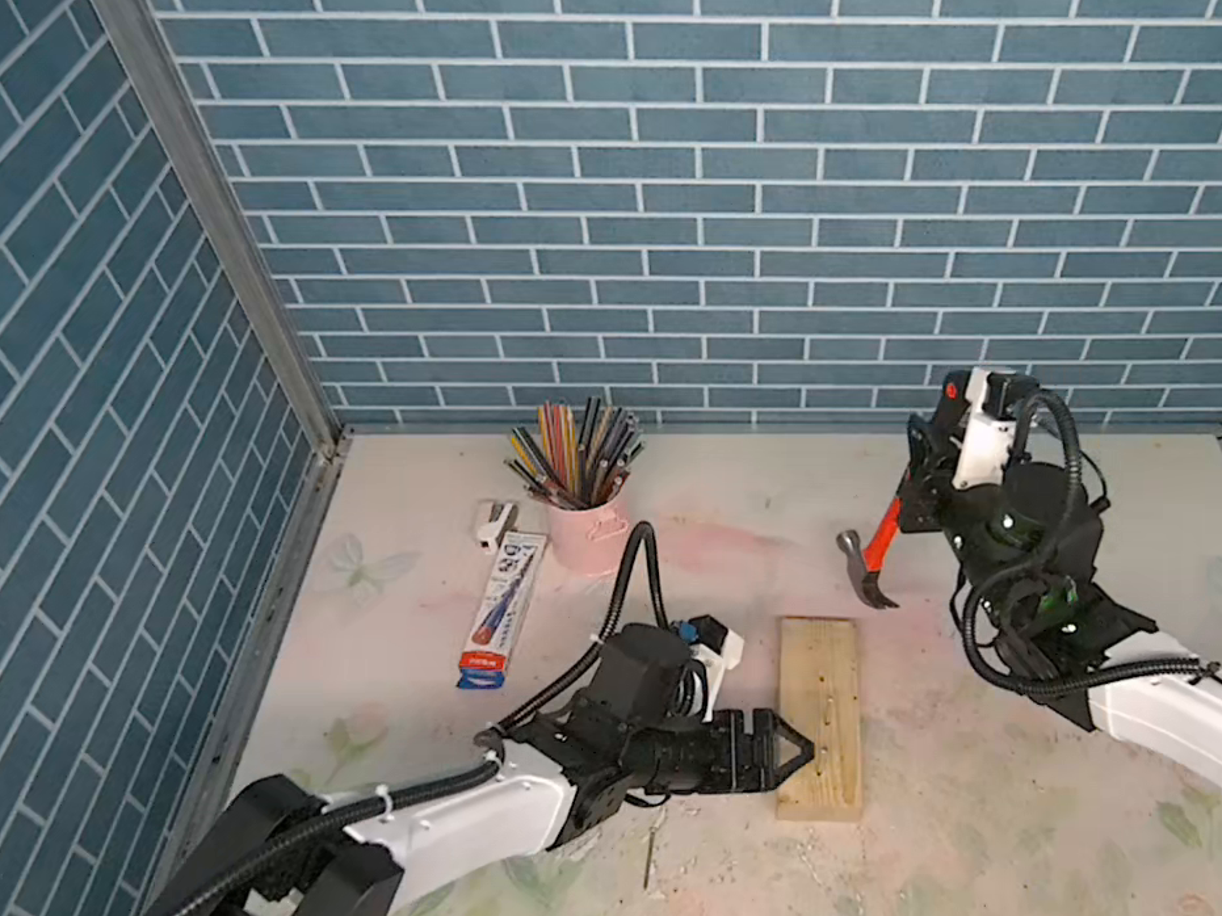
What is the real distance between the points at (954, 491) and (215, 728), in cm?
81.3
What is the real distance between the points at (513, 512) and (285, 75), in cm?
49.3
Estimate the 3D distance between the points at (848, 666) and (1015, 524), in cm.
37.8
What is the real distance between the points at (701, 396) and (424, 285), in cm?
35.5
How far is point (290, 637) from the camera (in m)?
1.047
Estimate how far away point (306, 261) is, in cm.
107.4
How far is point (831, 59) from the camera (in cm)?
90.4
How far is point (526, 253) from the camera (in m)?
1.074
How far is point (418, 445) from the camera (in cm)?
122.9
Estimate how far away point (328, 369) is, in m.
1.197
